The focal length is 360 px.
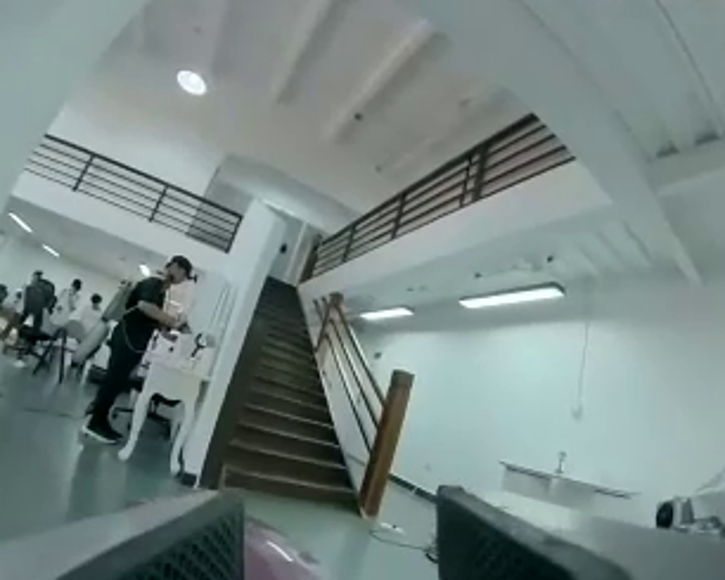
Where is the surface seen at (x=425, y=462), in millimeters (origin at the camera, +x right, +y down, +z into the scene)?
(785, 2099, 4021)

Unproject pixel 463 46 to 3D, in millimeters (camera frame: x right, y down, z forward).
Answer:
(429, -1034, 1345)

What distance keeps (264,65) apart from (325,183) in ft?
8.839

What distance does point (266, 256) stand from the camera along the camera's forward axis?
8.472 ft

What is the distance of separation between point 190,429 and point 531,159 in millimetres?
3481

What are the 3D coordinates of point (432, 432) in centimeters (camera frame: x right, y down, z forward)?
(87.2, 173.5, 413.0)

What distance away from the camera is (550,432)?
2.905 m

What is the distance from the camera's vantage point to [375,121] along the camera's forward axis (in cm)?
688.6

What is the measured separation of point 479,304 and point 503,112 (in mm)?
3820

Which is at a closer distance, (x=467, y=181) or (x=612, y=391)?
(x=612, y=391)

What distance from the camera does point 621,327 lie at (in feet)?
8.978

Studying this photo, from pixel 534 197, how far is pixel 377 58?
15.200 feet

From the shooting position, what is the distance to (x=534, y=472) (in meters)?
2.463

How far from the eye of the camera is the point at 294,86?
21.673 feet

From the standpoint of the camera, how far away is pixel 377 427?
2.958 metres

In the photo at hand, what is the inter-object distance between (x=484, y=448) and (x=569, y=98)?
3.249 m

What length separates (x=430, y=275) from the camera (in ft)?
13.077

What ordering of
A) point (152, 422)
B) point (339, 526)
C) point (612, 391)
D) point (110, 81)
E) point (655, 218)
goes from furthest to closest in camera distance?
point (110, 81) > point (152, 422) > point (612, 391) > point (339, 526) > point (655, 218)

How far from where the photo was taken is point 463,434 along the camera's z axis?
3734 mm

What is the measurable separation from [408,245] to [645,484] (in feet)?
10.116

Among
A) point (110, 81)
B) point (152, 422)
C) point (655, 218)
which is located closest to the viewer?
point (655, 218)

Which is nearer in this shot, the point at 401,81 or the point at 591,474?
the point at 591,474

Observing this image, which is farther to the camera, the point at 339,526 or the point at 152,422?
the point at 152,422
